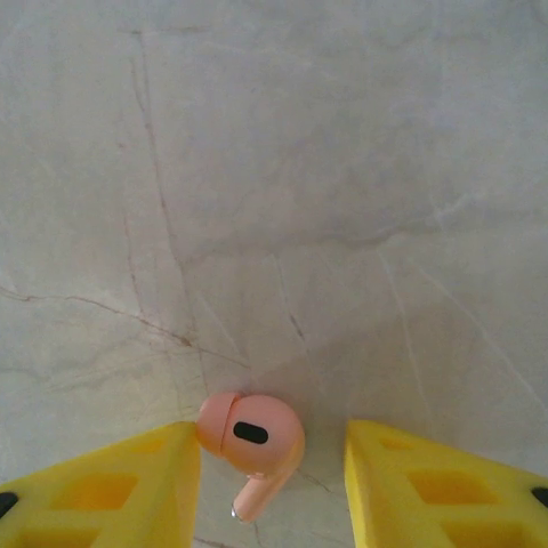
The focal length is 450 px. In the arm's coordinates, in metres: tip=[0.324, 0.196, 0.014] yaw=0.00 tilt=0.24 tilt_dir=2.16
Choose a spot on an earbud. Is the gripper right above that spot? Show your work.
Earbud: at (251, 430)
Where the gripper would land: (270, 444)
Error right in the image ≈ -0.003 m
Error up in the image ≈ 0.005 m
Image right, in the arm's axes = (cos(yaw), sin(yaw)) = (cos(0.00), sin(0.00)) = (1.000, 0.000)
Image up, in the arm's axes = (-sin(yaw), cos(yaw)) = (0.000, 1.000)
Move = error right × image right + error up × image up = -0.003 × (1.000, 0.000) + 0.005 × (0.000, 1.000) = (-0.003, 0.005) m
Target = tip + move = (0.324, 0.196) + (-0.003, 0.005) = (0.321, 0.201) m
Length of the move = √((-0.003)² + 0.005²) = 0.006 m
Lined up (within 0.02 m)? 0.006 < 0.02, so yes
